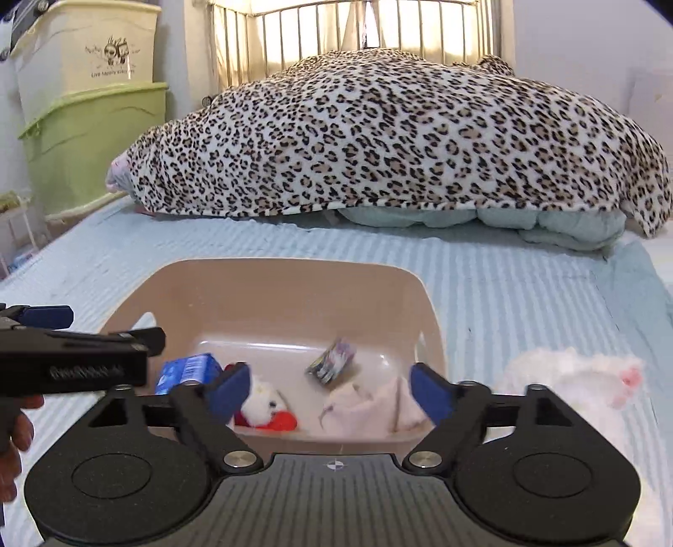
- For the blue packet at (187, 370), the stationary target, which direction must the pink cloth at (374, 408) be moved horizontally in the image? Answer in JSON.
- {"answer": "left"}
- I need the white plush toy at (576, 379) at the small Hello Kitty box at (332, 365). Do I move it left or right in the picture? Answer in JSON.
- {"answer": "left"}
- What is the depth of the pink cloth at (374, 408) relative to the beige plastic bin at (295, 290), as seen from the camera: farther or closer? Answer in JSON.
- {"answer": "closer"}
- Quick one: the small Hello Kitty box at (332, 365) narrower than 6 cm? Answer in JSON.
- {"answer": true}
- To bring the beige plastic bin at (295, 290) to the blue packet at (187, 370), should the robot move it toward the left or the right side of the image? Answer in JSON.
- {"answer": "left"}
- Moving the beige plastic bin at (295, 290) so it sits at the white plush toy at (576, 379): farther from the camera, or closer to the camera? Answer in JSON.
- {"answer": "closer"}
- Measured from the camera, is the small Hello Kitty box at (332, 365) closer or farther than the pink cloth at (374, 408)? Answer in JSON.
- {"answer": "farther"}
